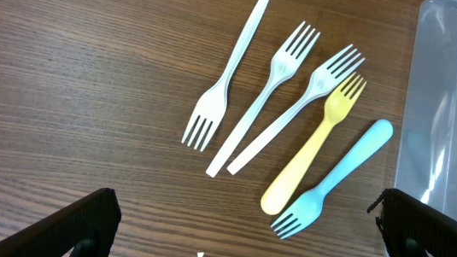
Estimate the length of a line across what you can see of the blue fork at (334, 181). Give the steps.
Physical size ≈ 15.6 cm
Edge pixels: (279, 236), (391, 125)
Size in the image = √((391 − 279)² + (236 − 125)²) = 158 px
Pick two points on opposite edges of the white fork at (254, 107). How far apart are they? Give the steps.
Physical size ≈ 17.8 cm
Edge pixels: (210, 175), (309, 26)
Size in the image = √((309 − 210)² + (175 − 26)²) = 179 px
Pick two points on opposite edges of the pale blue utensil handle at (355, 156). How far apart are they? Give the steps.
Physical size ≈ 10.0 cm
Edge pixels: (320, 192), (389, 122)
Size in the image = √((389 − 320)² + (192 − 122)²) = 98 px
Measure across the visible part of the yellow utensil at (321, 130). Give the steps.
Physical size ≈ 16.5 cm
Edge pixels: (266, 213), (358, 75)
Size in the image = √((358 − 266)² + (213 − 75)²) = 166 px
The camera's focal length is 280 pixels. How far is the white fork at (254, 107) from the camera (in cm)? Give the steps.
Depth = focal length × physical size / size in the image = 280 × 17.8 / 179 = 27.8 cm
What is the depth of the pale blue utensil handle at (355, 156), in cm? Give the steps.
Depth = focal length × physical size / size in the image = 280 × 10.0 / 98 = 28.6 cm
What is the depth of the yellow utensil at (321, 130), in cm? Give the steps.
Depth = focal length × physical size / size in the image = 280 × 16.5 / 166 = 27.8 cm
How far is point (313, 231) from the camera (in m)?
0.259
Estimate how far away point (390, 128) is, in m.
0.280
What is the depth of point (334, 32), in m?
0.292
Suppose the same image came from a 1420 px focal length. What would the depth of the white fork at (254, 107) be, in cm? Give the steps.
Depth = focal length × physical size / size in the image = 1420 × 17.8 / 179 = 141.2 cm
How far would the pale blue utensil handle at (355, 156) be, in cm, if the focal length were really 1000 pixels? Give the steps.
Depth = focal length × physical size / size in the image = 1000 × 10.0 / 98 = 102.0 cm
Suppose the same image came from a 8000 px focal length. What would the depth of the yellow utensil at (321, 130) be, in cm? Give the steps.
Depth = focal length × physical size / size in the image = 8000 × 16.5 / 166 = 795.2 cm
